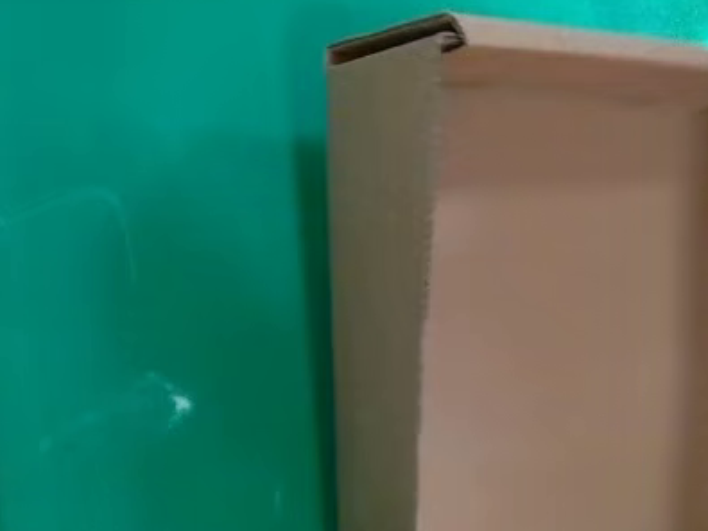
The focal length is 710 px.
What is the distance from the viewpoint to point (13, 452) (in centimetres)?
15.7

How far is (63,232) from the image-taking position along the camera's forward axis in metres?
0.166

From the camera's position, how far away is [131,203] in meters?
0.175

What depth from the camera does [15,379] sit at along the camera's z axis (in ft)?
0.519

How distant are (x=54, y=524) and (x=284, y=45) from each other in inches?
5.43

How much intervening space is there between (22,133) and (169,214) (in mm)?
38

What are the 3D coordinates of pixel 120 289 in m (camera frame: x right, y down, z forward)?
(-0.057, 0.006, 0.172)

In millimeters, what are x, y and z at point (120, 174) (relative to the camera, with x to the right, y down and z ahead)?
(-57, -22, 174)

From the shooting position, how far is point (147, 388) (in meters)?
0.175

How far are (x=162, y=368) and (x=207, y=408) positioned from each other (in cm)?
1.6

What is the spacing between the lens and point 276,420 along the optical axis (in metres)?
0.194

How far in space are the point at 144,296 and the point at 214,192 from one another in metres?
0.033

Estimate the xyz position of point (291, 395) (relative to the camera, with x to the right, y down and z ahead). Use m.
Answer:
(-0.018, 0.037, 0.197)

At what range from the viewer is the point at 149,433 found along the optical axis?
0.174 meters

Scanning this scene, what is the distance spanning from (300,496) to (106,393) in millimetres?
63

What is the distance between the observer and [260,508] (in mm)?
191

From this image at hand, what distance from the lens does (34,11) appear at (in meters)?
0.165

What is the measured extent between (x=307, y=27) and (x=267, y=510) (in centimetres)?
13.6
